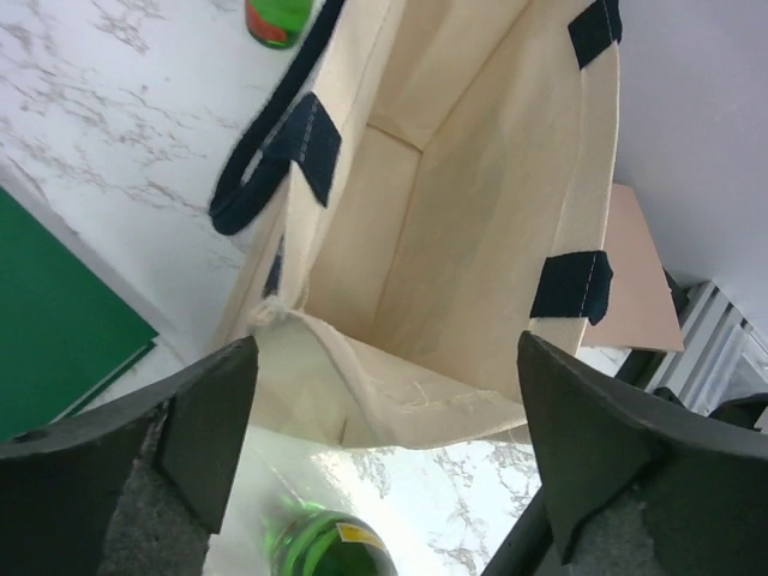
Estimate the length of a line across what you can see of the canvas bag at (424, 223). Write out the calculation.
Real size: about 18.2 cm
Edges: (214, 223), (605, 223)
Size in pixels = 605 - 214 = 391 px
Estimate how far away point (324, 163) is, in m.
0.190
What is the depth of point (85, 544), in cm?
6.8
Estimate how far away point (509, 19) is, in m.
0.368
